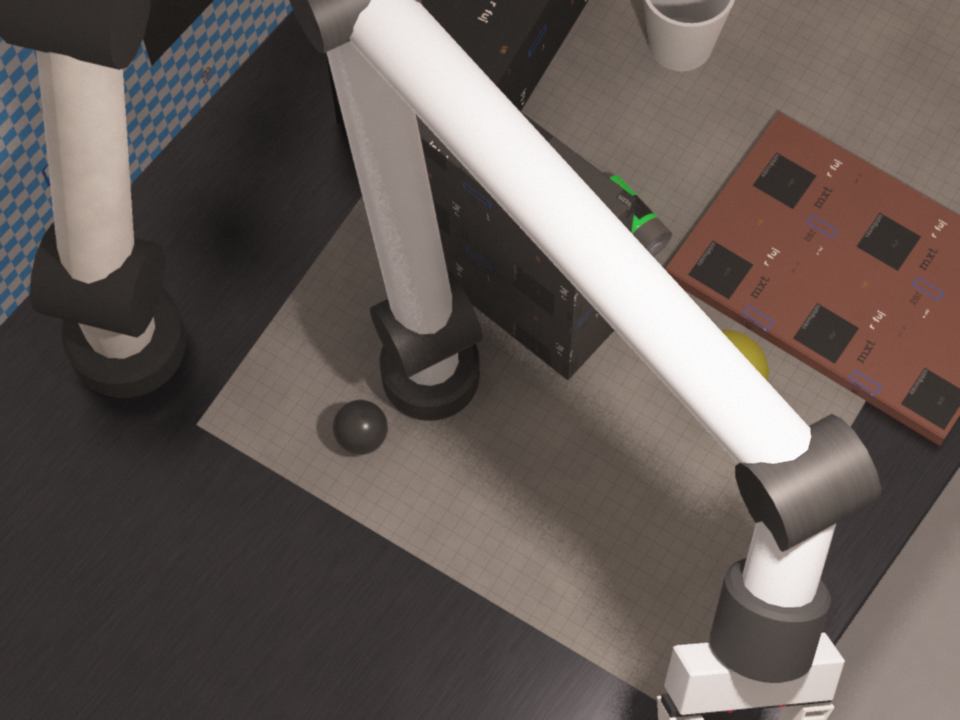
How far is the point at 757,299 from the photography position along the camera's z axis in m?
1.443

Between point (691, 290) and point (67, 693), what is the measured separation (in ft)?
1.761

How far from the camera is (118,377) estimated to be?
4.605 ft

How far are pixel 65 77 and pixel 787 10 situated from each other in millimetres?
632

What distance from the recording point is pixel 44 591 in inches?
54.24

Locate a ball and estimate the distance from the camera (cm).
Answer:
(360,427), 138.2 cm

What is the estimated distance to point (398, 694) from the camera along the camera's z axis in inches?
53.00

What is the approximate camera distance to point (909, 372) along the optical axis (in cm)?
141.9

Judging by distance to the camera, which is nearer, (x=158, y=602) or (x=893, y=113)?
(x=158, y=602)

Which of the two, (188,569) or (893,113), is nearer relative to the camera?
(188,569)

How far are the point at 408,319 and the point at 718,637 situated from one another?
326mm

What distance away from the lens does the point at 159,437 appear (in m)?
1.422

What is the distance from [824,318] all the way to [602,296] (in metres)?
0.424

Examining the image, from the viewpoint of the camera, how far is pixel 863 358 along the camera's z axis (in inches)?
56.04

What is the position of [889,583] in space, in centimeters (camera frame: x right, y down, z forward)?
(43.9, 24.0, 209.2)

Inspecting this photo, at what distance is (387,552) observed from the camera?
4.548 ft

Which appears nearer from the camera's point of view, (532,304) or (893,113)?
(532,304)

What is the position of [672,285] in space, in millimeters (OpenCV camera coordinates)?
(105, -41, 1060)
